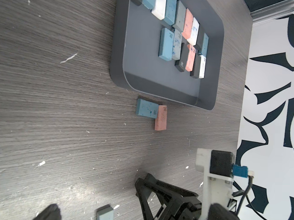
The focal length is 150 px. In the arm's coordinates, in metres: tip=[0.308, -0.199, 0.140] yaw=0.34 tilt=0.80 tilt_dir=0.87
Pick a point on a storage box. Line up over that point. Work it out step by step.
Storage box: pixel (117, 53)
Where the gripper would land: (63, 163)
Gap right in the image ≈ 0.060 m
Gap up in the image ≈ 0.126 m
Image right, in the arm's axes = (cos(yaw), sin(yaw)) = (cos(0.34), sin(0.34)) = (0.943, 0.333)
Image up, in the arm's axes = (-sin(yaw), cos(yaw)) = (-0.333, 0.943)
Move = gap right * image right + gap up * image up = 0.060 * (0.943, 0.333) + 0.126 * (-0.333, 0.943) = (0.015, 0.139) m
New position = tip + move = (0.308, -0.199) + (0.015, 0.139) = (0.323, -0.060) m
Distance to move = sqrt(0.015^2 + 0.139^2) = 0.140 m
Lined up before the move (within 0.02 m)? 0.140 >= 0.02, so no
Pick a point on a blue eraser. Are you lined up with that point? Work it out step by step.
Blue eraser: pixel (146, 108)
Where the gripper would land: (63, 163)
Gap right in the image ≈ 0.130 m
Gap up in the image ≈ 0.063 m
Image right, in the arm's axes = (cos(yaw), sin(yaw)) = (cos(0.34), sin(0.34)) = (0.943, 0.333)
Image up, in the arm's axes = (-sin(yaw), cos(yaw)) = (-0.333, 0.943)
Move = gap right * image right + gap up * image up = 0.130 * (0.943, 0.333) + 0.063 * (-0.333, 0.943) = (0.102, 0.103) m
New position = tip + move = (0.308, -0.199) + (0.102, 0.103) = (0.410, -0.096) m
Distance to move = sqrt(0.102^2 + 0.103^2) = 0.145 m
Lined up (within 0.02 m)? 0.145 >= 0.02, so no
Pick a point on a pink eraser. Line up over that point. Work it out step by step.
Pink eraser: pixel (161, 117)
Where the gripper would land: (63, 163)
Gap right in the image ≈ 0.169 m
Gap up in the image ≈ 0.047 m
Image right, in the arm's axes = (cos(yaw), sin(yaw)) = (cos(0.34), sin(0.34)) = (0.943, 0.333)
Image up, in the arm's axes = (-sin(yaw), cos(yaw)) = (-0.333, 0.943)
Move = gap right * image right + gap up * image up = 0.169 * (0.943, 0.333) + 0.047 * (-0.333, 0.943) = (0.144, 0.101) m
New position = tip + move = (0.308, -0.199) + (0.144, 0.101) = (0.452, -0.098) m
Distance to move = sqrt(0.144^2 + 0.101^2) = 0.176 m
Lined up before the move (within 0.02 m)? 0.176 >= 0.02, so no
